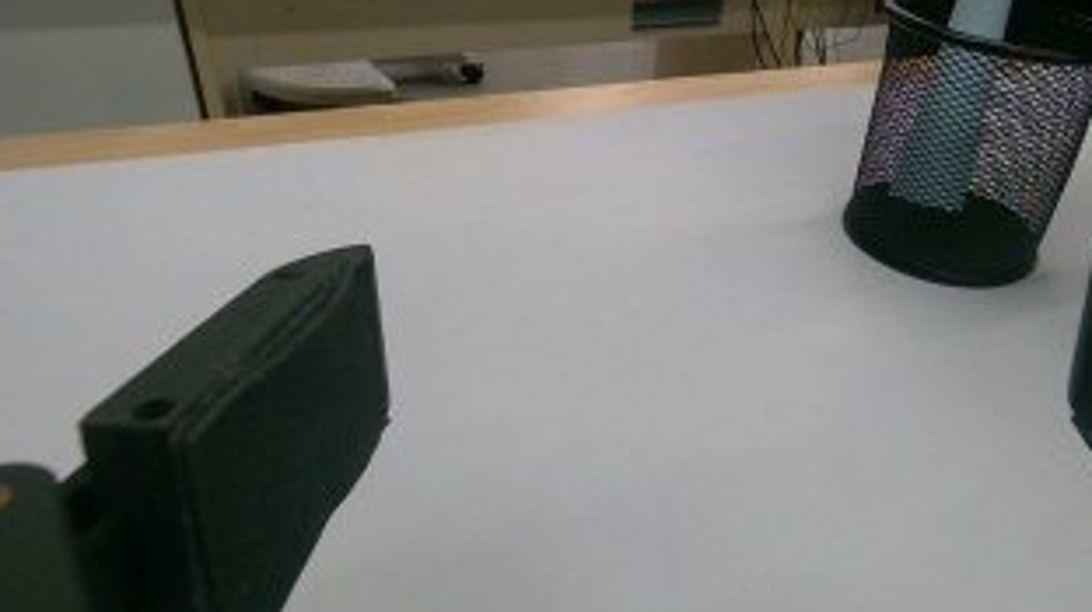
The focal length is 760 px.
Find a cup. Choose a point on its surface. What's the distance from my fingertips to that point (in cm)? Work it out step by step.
Where the fingertips would meet: pixel (709, 281), depth ≈ 11.4 cm
Cup: pixel (960, 180), depth ≈ 28.5 cm
Forward = object depth - fingertip depth = 28.5 - 11.4 = 17.1 cm
Right of the fingertips ≈ 10.9 cm
Down from the fingertips ≈ -2.7 cm
Distance = sqrt(forward^2 + right^2 + down^2) = sqrt(17.1^2 + 10.9^2 + (-2.7)^2) = 20.5 cm
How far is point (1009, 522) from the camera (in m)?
0.202
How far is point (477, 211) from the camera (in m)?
0.329
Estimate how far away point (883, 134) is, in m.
0.305
